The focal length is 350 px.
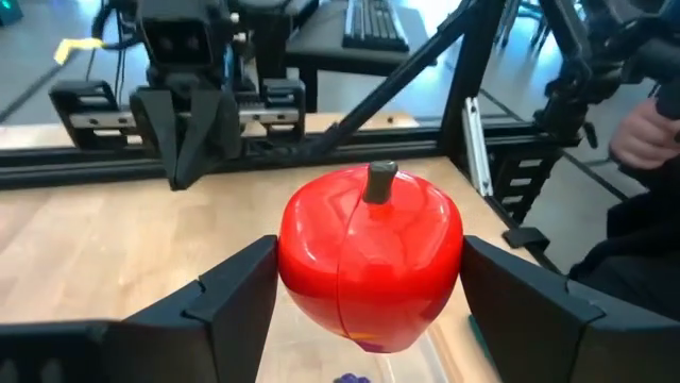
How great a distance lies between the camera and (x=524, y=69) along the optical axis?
3.467 m

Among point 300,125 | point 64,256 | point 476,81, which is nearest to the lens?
point 300,125

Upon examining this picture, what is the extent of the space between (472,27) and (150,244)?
1.591 feet

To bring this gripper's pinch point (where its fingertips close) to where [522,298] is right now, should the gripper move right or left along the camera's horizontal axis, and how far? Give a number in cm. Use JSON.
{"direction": "right", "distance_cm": 3.0}

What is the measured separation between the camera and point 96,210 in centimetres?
42.5

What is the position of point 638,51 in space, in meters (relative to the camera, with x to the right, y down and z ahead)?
(0.420, -0.204, 0.485)

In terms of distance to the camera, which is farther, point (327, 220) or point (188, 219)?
point (188, 219)

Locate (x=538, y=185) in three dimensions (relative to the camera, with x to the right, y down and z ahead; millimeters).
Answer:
(381, -18, 667)

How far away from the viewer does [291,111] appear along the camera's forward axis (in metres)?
0.283

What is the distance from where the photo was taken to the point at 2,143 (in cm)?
50.2

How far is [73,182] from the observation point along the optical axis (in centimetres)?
45.5

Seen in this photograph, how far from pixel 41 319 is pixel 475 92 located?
58.8 cm

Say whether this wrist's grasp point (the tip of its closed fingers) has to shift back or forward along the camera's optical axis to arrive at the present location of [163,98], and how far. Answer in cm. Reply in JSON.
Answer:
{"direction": "forward", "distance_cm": 13.7}

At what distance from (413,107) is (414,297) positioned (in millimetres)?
664

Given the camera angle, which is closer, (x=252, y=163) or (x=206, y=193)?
(x=206, y=193)

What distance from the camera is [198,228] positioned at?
413mm

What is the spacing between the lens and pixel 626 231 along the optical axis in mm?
755

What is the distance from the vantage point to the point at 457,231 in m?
0.099

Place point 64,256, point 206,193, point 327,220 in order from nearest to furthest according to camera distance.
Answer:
1. point 327,220
2. point 64,256
3. point 206,193

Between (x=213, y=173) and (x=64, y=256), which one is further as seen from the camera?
(x=213, y=173)

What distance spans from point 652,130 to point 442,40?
314 mm

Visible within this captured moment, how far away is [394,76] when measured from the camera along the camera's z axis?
47.7 centimetres

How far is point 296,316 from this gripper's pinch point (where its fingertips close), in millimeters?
250

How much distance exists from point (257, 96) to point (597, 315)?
266 millimetres

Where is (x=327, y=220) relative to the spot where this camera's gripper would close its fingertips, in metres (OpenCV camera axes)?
(-0.014, -0.012, -0.014)

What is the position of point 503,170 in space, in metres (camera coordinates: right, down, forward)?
(0.292, -0.044, 0.625)

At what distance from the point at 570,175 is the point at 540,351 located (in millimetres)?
2464
